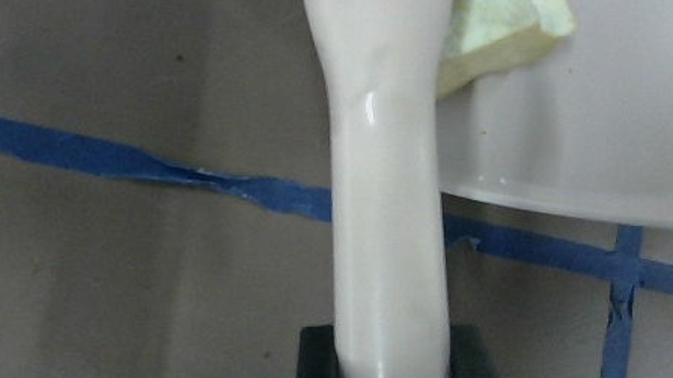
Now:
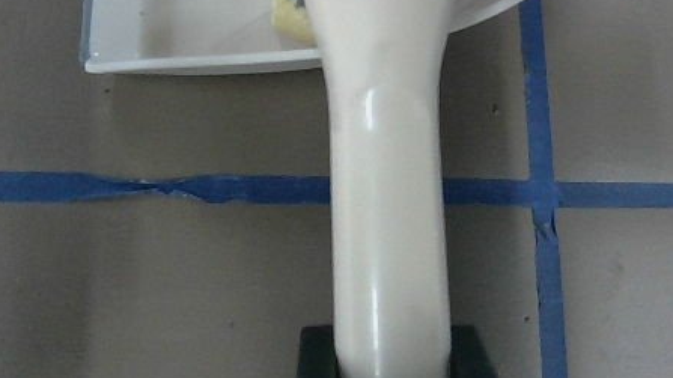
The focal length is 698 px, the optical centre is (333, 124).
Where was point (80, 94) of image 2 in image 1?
[148, 55]
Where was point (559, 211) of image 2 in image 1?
[639, 291]
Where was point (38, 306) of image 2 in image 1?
[55, 292]
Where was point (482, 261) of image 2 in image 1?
[549, 332]
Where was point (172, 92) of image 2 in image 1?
[252, 75]
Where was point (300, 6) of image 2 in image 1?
hidden
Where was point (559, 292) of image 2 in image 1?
out of view
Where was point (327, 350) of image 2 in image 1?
on the gripper
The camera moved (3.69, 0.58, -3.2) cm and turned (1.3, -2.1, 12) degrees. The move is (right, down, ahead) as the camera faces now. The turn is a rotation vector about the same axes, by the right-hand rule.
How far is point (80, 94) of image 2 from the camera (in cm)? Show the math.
Match in image 1: (148, 55)
Lens distortion: small
Without the rotation = (148, 55) rotated by (-1.3, 2.1, -12) degrees = (167, 108)
Parallax in x = 167 - 80 = 87 px
Pixels from centre = 167 - 333 = -166 px
Depth = (focal length * move right - pixels from centre * move ahead) / parallax = (698 * 3.69 - (-166) * (-3.2)) / 87 = (2575.62 - 531.2) / 87 = 2044.42 / 87 = 23.5 cm
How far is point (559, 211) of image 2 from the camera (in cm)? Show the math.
Match in image 1: (639, 291)
Lens distortion: small
Without the rotation = (639, 291) rotated by (-1.3, 2.1, -12) degrees = (702, 239)
Parallax in x = 702 - 559 = 143 px
Pixels from centre = 702 - 333 = 369 px
Depth = (focal length * move right - pixels from centre * move ahead) / parallax = (698 * 3.69 - 369 * (-3.2)) / 143 = (2575.62 - (-1180.8)) / 143 = 3756.42 / 143 = 26.3 cm
